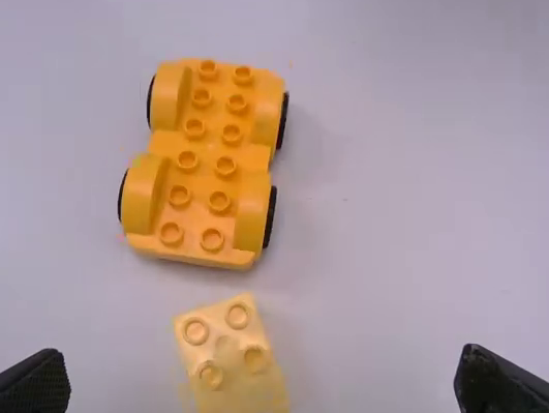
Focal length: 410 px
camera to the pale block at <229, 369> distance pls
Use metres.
about 0.145 m
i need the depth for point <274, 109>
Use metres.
about 0.174 m
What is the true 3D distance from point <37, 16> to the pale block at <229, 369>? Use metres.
about 0.214 m
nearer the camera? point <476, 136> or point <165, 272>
point <165, 272>
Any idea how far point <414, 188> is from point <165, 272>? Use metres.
about 0.124 m
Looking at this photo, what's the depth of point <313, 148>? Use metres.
about 0.205 m
